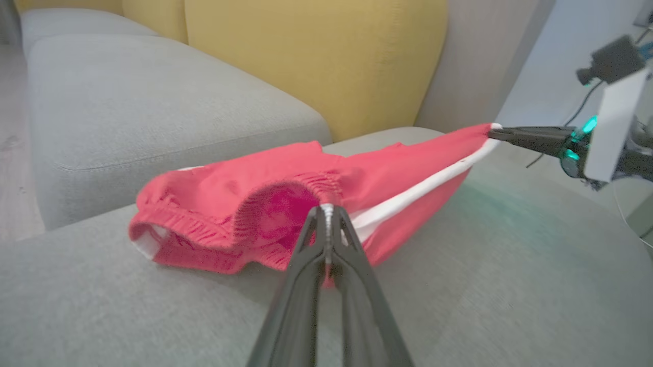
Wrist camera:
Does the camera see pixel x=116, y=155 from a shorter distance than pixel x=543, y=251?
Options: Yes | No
No
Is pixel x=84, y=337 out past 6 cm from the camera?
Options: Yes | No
Yes
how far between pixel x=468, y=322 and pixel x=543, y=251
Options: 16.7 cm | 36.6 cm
16.7 cm
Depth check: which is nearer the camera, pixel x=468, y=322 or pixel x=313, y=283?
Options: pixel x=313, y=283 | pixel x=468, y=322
pixel x=313, y=283
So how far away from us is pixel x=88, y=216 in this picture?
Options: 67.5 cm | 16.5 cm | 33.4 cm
33.4 cm
